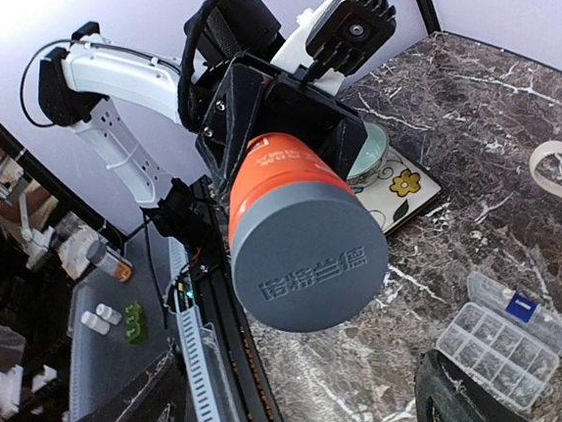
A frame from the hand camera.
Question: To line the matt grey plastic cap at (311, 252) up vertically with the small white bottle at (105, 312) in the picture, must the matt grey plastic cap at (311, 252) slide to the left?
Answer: yes

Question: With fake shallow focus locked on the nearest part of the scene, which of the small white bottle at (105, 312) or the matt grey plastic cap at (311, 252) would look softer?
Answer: the small white bottle

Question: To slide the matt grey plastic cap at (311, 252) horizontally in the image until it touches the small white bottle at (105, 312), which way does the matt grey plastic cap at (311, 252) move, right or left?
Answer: left

